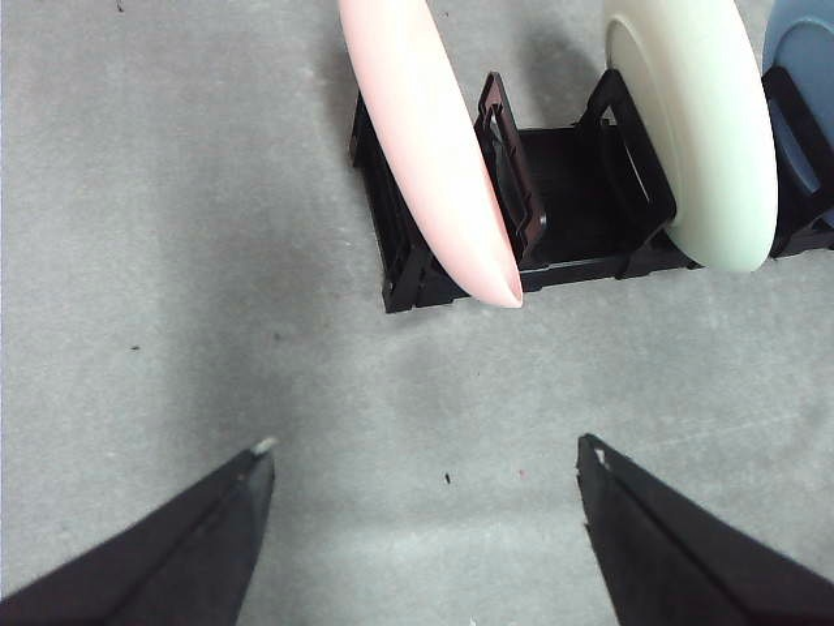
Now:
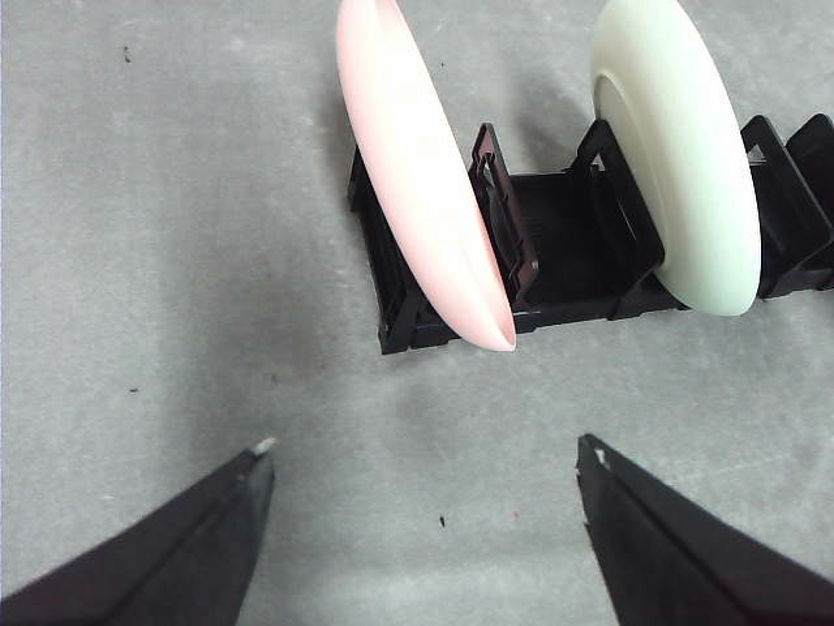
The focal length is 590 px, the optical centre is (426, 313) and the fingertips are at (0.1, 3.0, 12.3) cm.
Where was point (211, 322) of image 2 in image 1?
[212, 280]
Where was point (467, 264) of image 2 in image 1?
[473, 216]
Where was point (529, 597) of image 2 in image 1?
[534, 553]
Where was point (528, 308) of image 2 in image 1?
[535, 266]
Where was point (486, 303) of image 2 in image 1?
[493, 260]
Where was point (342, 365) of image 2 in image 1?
[345, 324]
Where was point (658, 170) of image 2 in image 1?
[673, 120]
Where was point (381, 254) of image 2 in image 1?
[384, 211]
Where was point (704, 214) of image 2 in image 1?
[719, 168]
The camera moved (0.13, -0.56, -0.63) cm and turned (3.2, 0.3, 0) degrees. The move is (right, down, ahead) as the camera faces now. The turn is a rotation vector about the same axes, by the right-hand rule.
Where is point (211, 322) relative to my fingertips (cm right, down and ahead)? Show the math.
Same point in image 1: (212, 280)
Lens distortion: small
Without the rotation = (212, 280) rotated by (-3.2, -0.3, 0) degrees = (209, 313)
Shift in y = 313 − 322 = -9 px, too small to triangulate
Depth by eye ≈ 35.1 cm
Right of the camera = (x − centre x) × depth ÷ focal length = (211 − 426) × 35.1 ÷ 590 = -12.8 cm
Down from the camera = (y − centre y) × depth ÷ focal length = (322 − 313) × 35.1 ÷ 590 = 0.5 cm
From the fingertips = (right, down, depth) − fingertips = (-12.8, 0.5, 35.1) − (0.1, 3.0, 12.3) = (-12.9, -2.5, 22.8) cm
Between the fingers? no
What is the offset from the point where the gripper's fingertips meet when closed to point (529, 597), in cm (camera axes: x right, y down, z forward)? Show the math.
Same point in image 1: (534, 553)
Lens distortion: small
Without the rotation = (534, 553) rotated by (-3.2, -0.3, 0) degrees = (533, 592)
Shift in y = 592 − 597 = -5 px, too small to triangulate
Depth by eye ≈ 32.2 cm
Right of the camera = (x − centre x) × depth ÷ focal length = (529 − 426) × 32.2 ÷ 590 = 5.6 cm
Down from the camera = (y − centre y) × depth ÷ focal length = (597 − 313) × 32.2 ÷ 590 = 15.5 cm
From the fingertips = (right, down, depth) − fingertips = (5.6, 15.5, 32.2) − (0.1, 3.0, 12.3) = (5.5, 12.5, 19.9) cm
Between the fingers? no
